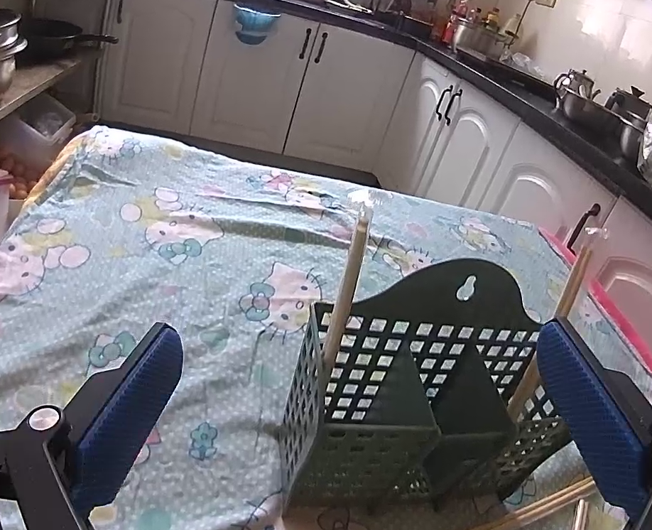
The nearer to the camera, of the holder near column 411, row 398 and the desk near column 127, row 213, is the holder.
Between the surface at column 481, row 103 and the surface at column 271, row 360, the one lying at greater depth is the surface at column 481, row 103.
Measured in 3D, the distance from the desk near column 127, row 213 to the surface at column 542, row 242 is 64.0 centimetres.
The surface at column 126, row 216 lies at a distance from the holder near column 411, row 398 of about 34.9 centimetres.
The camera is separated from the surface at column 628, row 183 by 61.5 centimetres.
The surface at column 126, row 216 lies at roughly 43.3 centimetres from the camera.
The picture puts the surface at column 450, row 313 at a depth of 25.4 centimetres.
